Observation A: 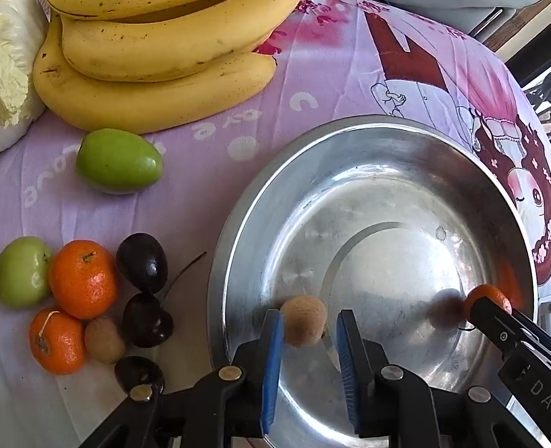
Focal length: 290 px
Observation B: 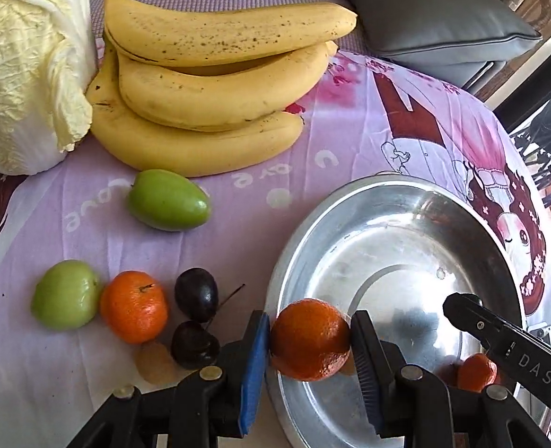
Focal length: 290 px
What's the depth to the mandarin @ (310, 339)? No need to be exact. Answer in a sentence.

In camera coordinates, the mandarin @ (310, 339) has a depth of 108 millimetres.

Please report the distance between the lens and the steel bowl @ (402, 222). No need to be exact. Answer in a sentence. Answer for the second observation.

In camera coordinates, the steel bowl @ (402, 222) has a depth of 224 millimetres.

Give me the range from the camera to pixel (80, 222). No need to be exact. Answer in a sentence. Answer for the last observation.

Relative to the camera, pixel (80, 222) sits at a depth of 170 millimetres.

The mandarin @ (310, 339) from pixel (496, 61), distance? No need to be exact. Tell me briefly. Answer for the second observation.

distance from the mandarin @ (310, 339) to pixel (496, 61) is roughly 558 millimetres

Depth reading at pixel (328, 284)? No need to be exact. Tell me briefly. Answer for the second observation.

The depth at pixel (328, 284) is 192 millimetres.

